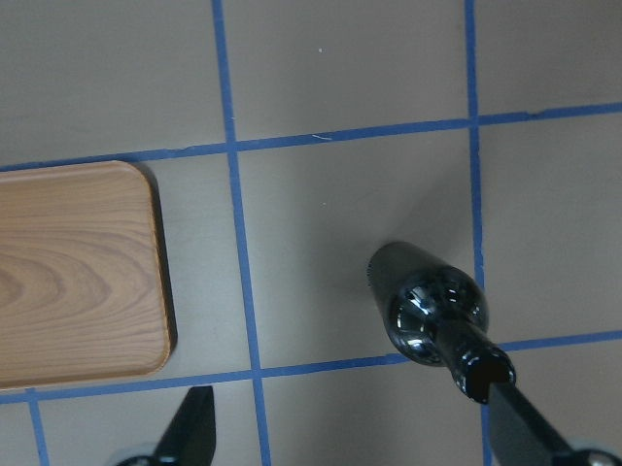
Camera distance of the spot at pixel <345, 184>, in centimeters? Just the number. 46
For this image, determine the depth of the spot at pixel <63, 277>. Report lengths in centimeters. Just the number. 47
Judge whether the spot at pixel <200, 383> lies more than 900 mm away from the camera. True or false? False
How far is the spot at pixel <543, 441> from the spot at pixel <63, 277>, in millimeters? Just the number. 474
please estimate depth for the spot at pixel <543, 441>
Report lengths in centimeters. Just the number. 11
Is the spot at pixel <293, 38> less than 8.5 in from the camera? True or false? False
